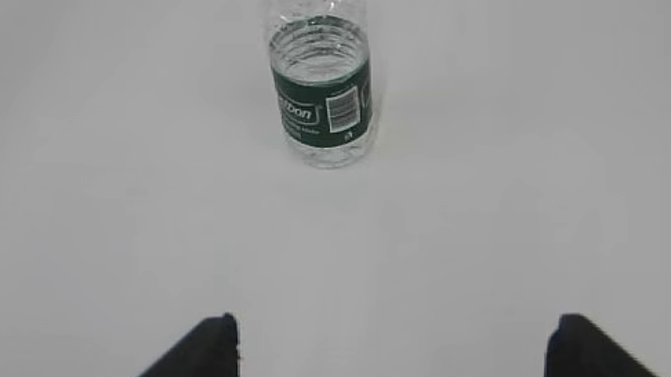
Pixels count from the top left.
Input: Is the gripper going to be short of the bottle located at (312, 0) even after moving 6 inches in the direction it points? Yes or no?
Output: yes
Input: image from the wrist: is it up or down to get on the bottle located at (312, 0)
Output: up
